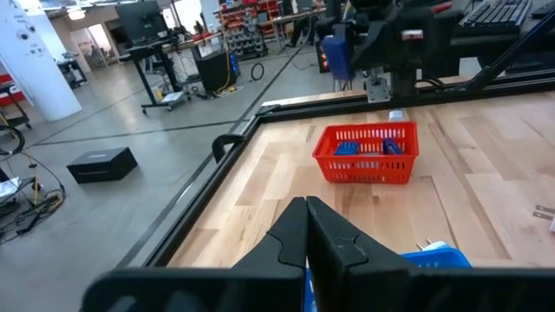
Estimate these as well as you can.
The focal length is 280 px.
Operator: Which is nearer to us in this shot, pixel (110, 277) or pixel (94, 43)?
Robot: pixel (110, 277)
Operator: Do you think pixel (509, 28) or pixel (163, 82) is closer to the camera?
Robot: pixel (509, 28)
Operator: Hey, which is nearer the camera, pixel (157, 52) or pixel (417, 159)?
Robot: pixel (417, 159)
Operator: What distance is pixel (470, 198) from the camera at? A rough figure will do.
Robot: around 365 mm
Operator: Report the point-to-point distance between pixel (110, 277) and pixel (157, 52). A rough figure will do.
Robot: around 4376 mm
